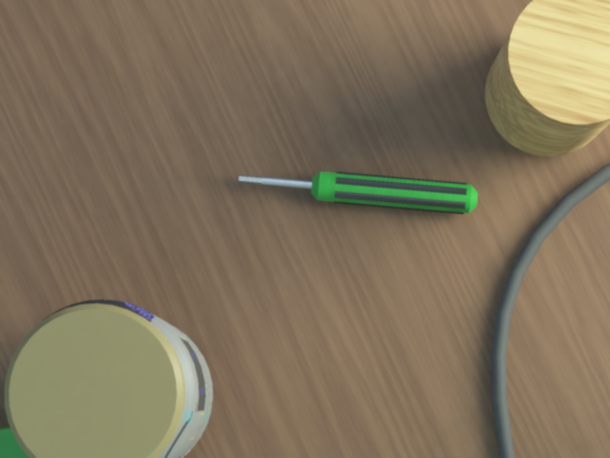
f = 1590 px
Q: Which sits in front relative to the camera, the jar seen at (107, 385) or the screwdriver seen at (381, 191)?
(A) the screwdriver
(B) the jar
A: B
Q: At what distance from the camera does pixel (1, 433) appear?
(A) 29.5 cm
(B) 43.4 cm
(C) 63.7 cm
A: C
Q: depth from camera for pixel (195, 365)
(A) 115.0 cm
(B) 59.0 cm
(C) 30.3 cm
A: B
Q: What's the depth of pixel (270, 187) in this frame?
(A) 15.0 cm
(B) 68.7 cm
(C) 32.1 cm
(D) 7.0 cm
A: B
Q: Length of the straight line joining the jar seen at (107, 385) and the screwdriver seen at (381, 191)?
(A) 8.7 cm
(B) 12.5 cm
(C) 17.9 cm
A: C
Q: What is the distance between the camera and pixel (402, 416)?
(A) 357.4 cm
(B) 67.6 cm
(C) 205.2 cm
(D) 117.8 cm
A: B
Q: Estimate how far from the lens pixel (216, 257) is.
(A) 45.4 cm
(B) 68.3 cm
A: B
